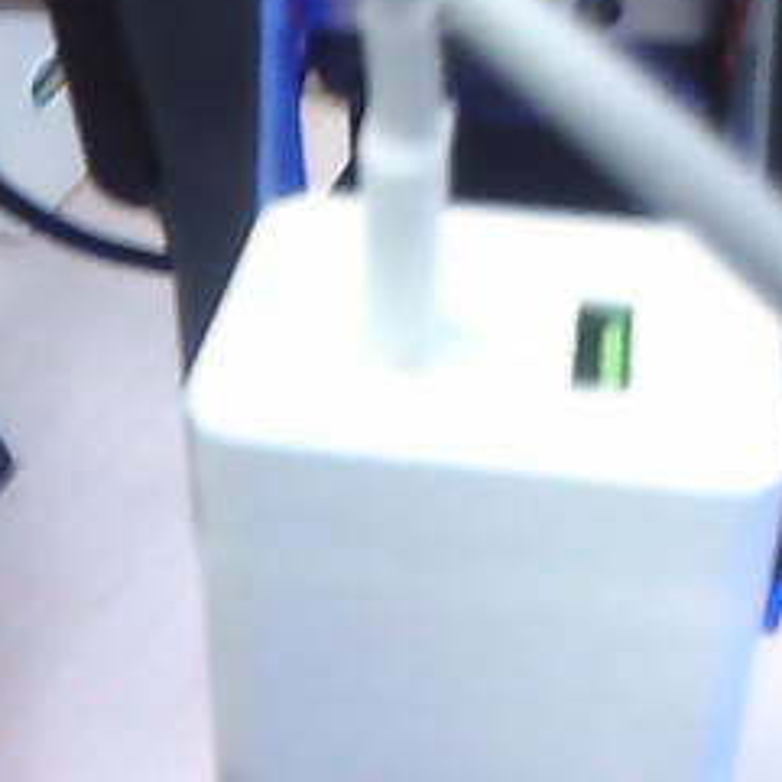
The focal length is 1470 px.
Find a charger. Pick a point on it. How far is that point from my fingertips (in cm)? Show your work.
Where the fingertips would meet: pixel (318, 779), depth ≈ 9.5 cm
Charger: pixel (491, 608), depth ≈ 10.0 cm
Ahead = object depth − fingertip depth = 10.0 − 9.5 = 0.5 cm
Right of the fingertips ≈ 1.1 cm
Down from the fingertips ≈ -0.9 cm
Distance = √(ahead² + right² + down²) = √(0.5² + 1.1² + (-0.9)²) = 1.5 cm
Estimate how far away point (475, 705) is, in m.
0.11
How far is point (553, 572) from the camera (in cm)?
9.7
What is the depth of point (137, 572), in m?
0.48
